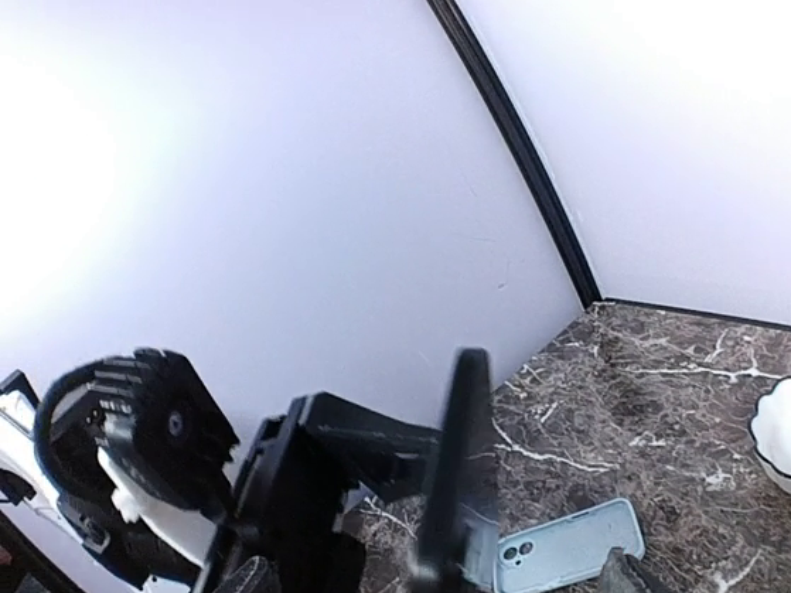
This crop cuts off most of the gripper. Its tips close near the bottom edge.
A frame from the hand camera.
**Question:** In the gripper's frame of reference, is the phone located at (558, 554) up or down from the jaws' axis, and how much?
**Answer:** down: 0.294m

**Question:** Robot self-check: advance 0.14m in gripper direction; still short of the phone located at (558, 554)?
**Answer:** yes

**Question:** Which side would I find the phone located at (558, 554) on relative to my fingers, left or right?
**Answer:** right

